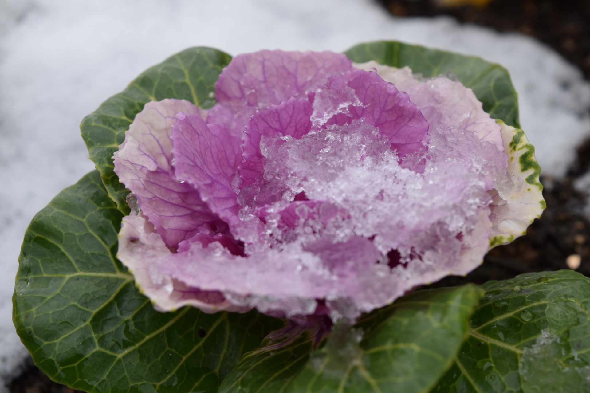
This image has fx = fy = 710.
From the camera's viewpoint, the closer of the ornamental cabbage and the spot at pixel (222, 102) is the ornamental cabbage.
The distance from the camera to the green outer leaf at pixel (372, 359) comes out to 20.6 cm.
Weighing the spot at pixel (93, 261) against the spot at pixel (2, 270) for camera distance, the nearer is the spot at pixel (93, 261).
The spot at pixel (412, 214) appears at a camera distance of 21.1 cm.
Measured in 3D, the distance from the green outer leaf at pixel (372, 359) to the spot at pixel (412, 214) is 4.4 cm.
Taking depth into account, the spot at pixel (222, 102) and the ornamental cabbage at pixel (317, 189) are 6.6 cm apart.
